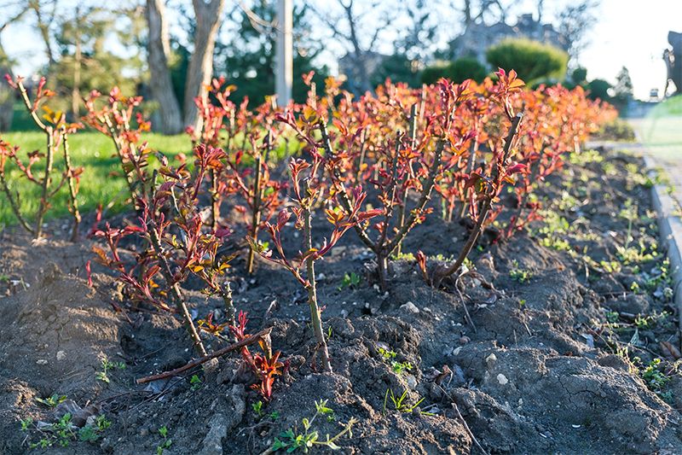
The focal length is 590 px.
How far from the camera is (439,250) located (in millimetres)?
4074

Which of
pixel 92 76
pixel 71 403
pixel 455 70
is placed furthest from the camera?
pixel 92 76

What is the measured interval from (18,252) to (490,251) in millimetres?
3133

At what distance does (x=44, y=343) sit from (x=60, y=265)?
110 cm

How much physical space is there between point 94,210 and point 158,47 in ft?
25.7

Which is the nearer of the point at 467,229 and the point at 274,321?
the point at 274,321

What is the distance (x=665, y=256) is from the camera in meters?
4.73

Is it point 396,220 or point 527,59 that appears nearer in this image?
point 396,220

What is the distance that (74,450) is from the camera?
6.79 ft

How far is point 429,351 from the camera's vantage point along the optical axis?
2.76m

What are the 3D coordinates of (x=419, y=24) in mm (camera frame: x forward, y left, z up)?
(34594, -4632, 11919)

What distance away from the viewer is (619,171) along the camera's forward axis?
873 cm

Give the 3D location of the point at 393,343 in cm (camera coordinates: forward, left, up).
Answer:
(266, -24, -52)

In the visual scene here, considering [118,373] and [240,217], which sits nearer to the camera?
[118,373]

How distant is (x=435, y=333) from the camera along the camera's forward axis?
2906mm

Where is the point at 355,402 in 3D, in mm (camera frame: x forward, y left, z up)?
(2135, -54, -634)

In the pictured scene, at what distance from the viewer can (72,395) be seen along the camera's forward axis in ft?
7.82

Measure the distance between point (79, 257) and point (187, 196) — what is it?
150cm

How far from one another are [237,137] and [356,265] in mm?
4315

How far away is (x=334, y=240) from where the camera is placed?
206cm

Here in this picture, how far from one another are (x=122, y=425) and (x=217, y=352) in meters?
0.42

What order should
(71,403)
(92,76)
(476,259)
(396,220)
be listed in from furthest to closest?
(92,76)
(396,220)
(476,259)
(71,403)

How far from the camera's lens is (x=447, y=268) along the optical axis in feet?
10.6
